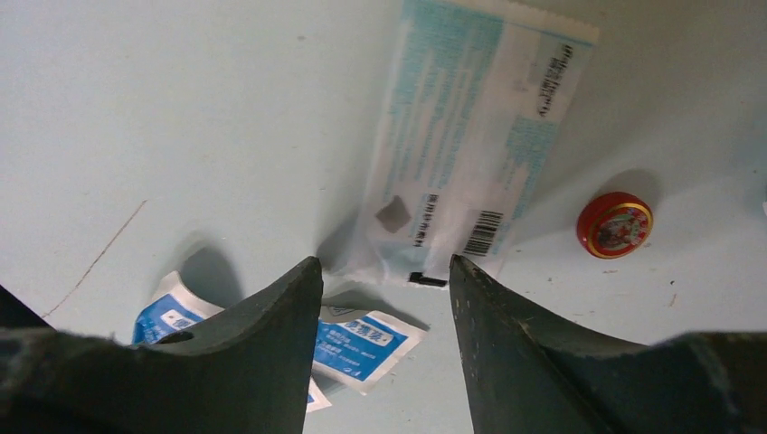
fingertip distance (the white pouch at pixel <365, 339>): 4 cm
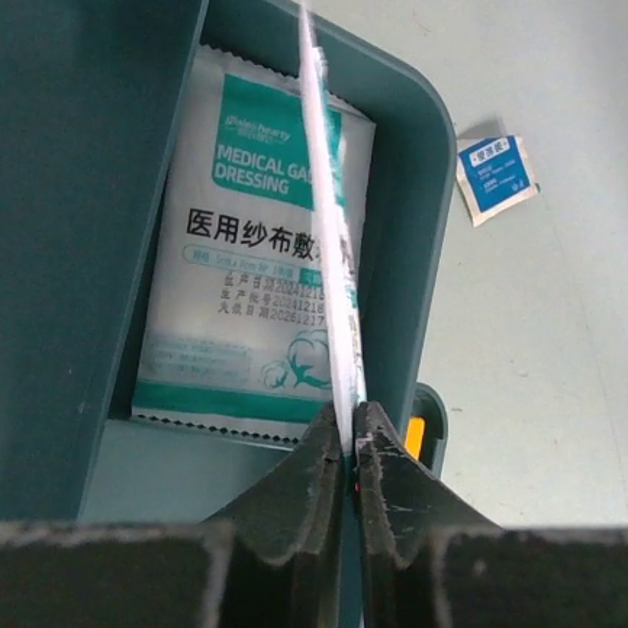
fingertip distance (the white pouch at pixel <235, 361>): 4 cm
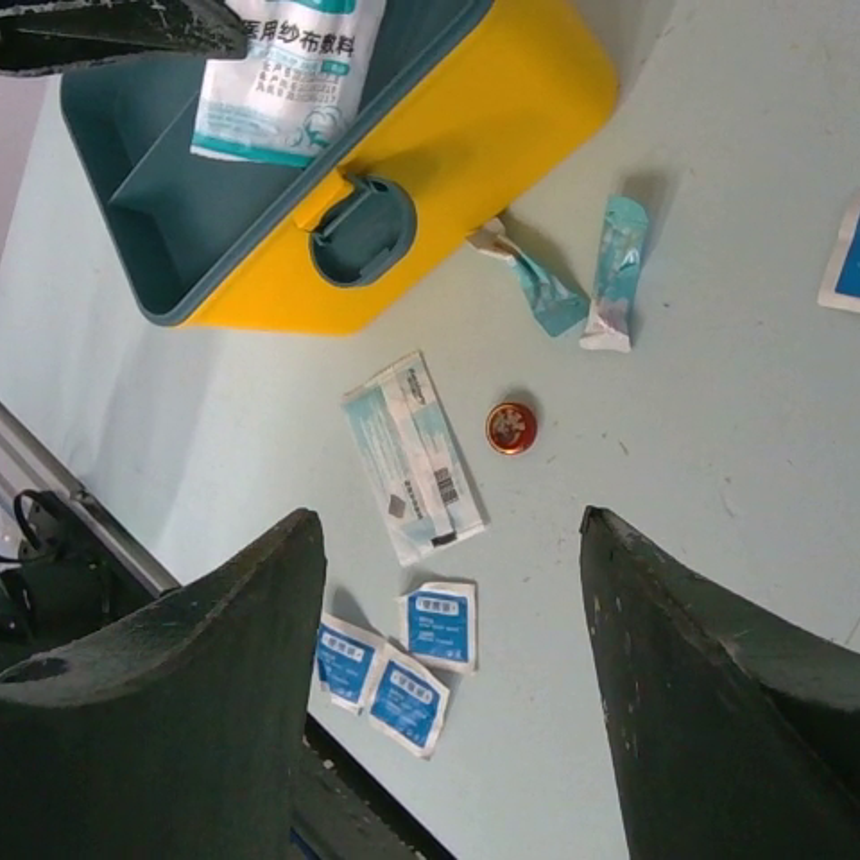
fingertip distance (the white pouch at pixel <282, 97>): 19 cm
